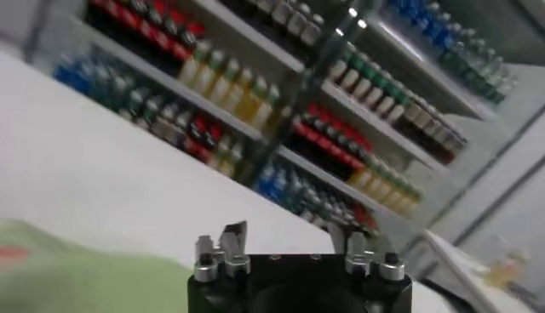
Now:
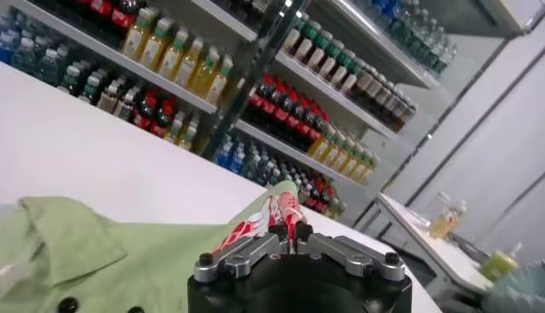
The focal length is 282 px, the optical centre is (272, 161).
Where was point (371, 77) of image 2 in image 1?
[420, 108]
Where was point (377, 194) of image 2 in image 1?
[422, 230]
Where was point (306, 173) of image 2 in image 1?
[345, 203]
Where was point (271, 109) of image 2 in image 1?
[314, 137]
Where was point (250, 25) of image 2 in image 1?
[298, 57]
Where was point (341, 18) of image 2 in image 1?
[388, 49]
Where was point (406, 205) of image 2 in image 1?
[455, 244]
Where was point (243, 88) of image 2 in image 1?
[288, 116]
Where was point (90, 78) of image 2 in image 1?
[149, 103]
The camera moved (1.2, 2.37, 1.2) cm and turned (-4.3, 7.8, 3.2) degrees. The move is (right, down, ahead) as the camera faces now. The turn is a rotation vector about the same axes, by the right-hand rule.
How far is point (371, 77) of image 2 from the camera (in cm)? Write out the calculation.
Same point in image 1: (420, 108)
Lens distortion: small
Corrected for the turn = (420, 108) rotated by (4.3, -7.8, -3.2) degrees = (373, 83)
Disparity in y = 83 - 77 = 6 px, too small to triangulate
Depth ~ 141.7 cm
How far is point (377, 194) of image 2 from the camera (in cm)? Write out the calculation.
Same point in image 1: (422, 230)
Lens distortion: small
Corrected for the turn = (422, 230) rotated by (4.3, -7.8, -3.2) degrees = (377, 198)
Disparity in y = 198 - 194 = 4 px, too small to triangulate
Depth ~ 153.8 cm
